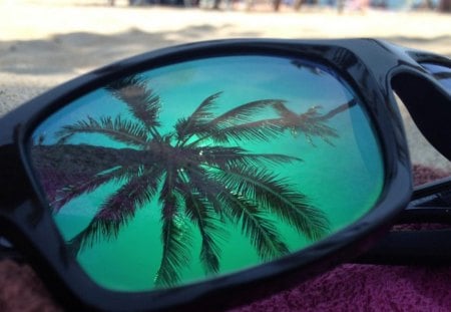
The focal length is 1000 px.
1. Please, the length of the sunglasses lens near x=207, y=170 (cm)? Format: JSON
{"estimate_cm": 5.6}
